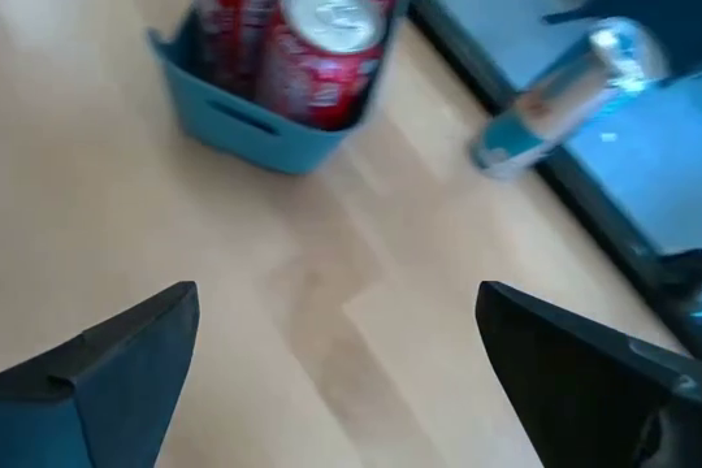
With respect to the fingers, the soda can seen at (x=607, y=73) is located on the right.
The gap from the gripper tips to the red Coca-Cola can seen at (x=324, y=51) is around 160 mm.
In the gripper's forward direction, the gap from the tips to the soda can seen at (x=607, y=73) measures 190 mm.
